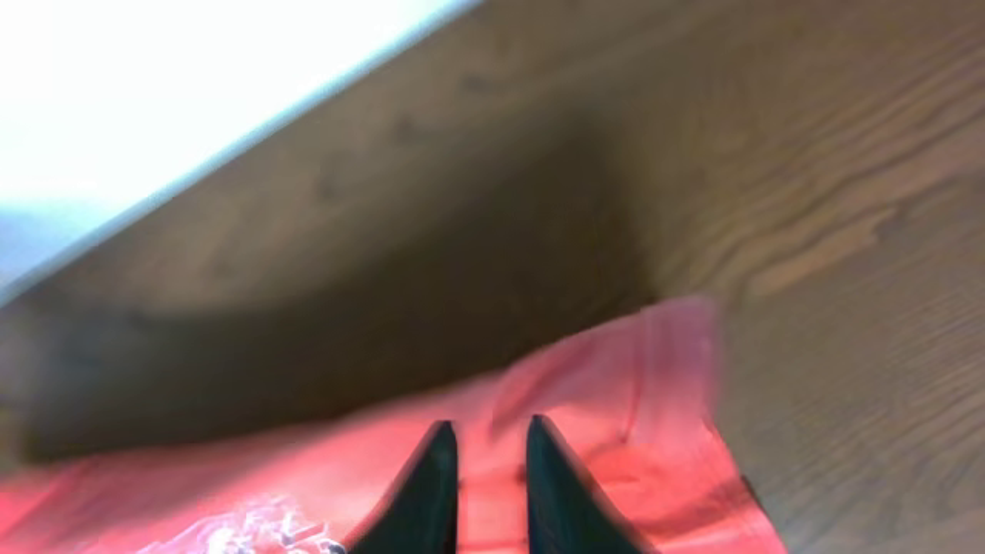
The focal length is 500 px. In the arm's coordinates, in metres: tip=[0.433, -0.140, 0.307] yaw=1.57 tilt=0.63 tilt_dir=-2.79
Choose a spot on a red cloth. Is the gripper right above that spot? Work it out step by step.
Red cloth: at (621, 382)
Spot straight below the gripper: (585, 381)
Offset right in the image ≈ 0.027 m
Offset up in the image ≈ 0.000 m
Image right, in the arm's axes = (cos(yaw), sin(yaw)) = (cos(1.57), sin(1.57)) = (0.001, 1.000)
Image up, in the arm's axes = (-sin(yaw), cos(yaw)) = (-1.000, 0.001)
Move = offset right × image right + offset up × image up = 0.027 × (0.001, 1.000) + 0.000 × (-1.000, 0.001) = (0.000, 0.027) m
Goal = tip + move = (0.433, -0.140) + (0.000, 0.027) = (0.433, -0.113) m
Distance to move = √(0.000² + 0.027²) = 0.027 m
Lined up (within 0.02 m)? 0.027 ≥ 0.02, so no
